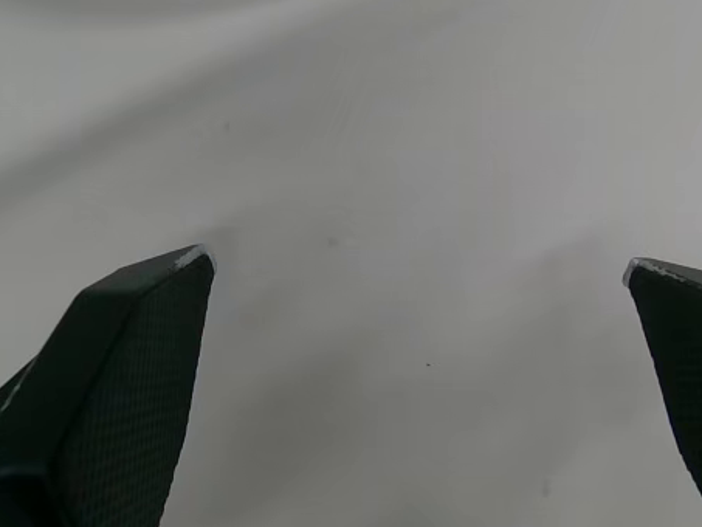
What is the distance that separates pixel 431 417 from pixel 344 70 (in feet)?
0.24

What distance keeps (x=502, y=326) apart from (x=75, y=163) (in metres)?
0.09

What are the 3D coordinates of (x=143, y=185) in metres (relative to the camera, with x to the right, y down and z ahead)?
(-0.041, -0.015, 0.120)

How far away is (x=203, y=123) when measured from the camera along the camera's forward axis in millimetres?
122

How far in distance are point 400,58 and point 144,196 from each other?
2.35 inches

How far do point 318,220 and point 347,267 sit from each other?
11 mm

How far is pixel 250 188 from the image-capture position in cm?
12.2

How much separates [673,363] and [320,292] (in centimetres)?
6.3

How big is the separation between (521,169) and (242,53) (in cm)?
6.3

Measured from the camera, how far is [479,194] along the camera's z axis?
0.12m

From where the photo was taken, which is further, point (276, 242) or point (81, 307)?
point (276, 242)

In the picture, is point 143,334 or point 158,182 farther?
point 158,182

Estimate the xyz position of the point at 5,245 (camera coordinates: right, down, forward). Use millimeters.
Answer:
(-67, -4, 119)

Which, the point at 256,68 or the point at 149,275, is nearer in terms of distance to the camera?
the point at 149,275

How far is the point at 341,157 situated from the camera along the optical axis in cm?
12.4

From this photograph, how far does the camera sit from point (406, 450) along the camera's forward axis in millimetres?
116

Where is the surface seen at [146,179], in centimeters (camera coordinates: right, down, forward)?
(-4.0, -1.7, 12.0)

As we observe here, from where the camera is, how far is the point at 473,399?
11.9 cm

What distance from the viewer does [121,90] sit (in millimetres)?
120

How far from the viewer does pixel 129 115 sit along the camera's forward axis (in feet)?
0.40

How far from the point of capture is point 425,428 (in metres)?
0.12
